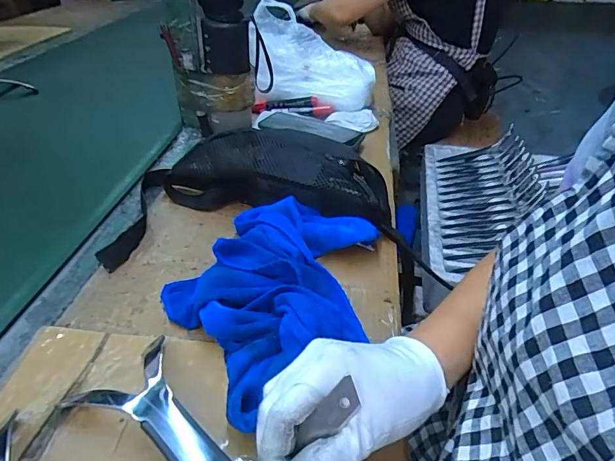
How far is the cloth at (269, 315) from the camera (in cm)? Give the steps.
Edges: (368, 223), (233, 427)
Real size ≈ 23.9 cm
Size in pixels = √((368 − 233)² + (427 − 223)²) = 245 px
Focal length ≈ 430 px
Distance from the camera = focal length × real size / size in pixels = 430 × 23.9 / 245 = 41.9 cm
